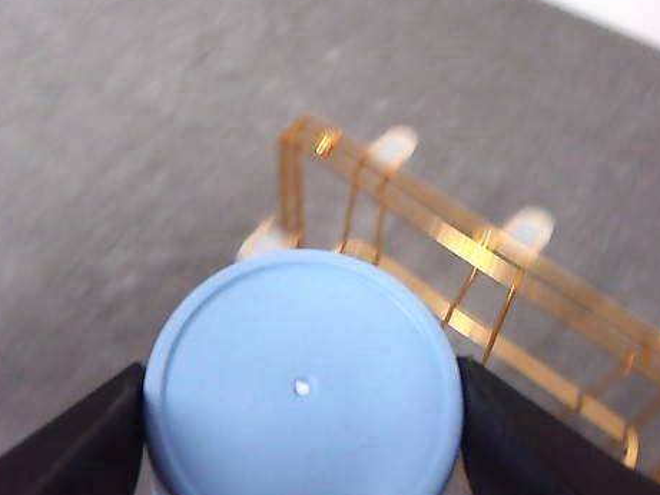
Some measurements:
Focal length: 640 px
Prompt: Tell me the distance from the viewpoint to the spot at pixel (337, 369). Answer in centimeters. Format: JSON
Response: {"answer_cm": 11.6}

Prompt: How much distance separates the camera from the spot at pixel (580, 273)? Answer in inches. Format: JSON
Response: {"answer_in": 18.4}

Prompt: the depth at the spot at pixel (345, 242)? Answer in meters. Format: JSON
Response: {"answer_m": 0.477}

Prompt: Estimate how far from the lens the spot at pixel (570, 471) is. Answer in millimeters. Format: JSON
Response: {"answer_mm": 84}

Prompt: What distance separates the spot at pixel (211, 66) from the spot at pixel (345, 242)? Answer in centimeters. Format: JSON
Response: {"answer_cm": 23.4}

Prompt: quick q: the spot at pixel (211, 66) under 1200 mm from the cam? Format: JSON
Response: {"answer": true}

